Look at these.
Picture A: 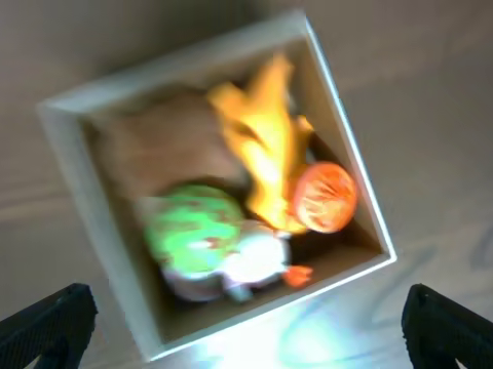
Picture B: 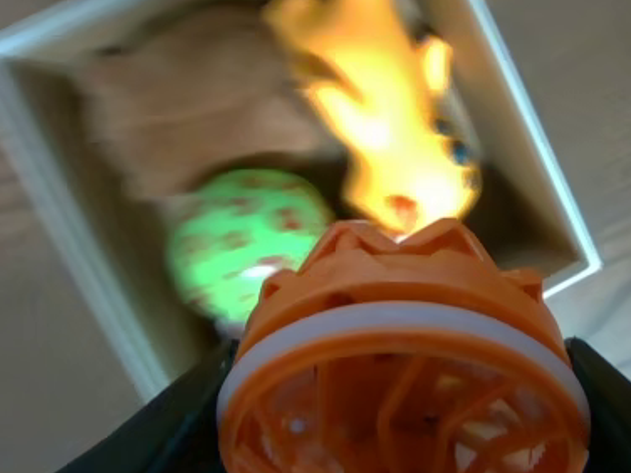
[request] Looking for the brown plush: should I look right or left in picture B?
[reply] Left
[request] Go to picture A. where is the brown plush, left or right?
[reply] Left
